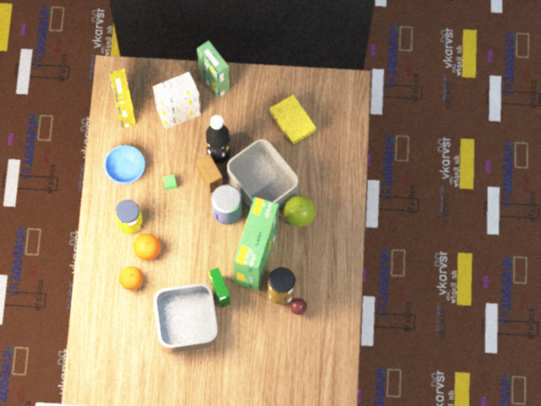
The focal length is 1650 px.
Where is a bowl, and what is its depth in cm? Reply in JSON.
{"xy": [124, 164], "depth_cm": 425.6}
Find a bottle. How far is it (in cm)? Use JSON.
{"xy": [218, 140], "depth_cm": 411.8}
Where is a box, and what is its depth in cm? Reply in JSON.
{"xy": [213, 68], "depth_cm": 416.6}
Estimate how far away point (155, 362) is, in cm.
410.0
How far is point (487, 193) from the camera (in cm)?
497.6
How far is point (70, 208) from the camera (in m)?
4.948
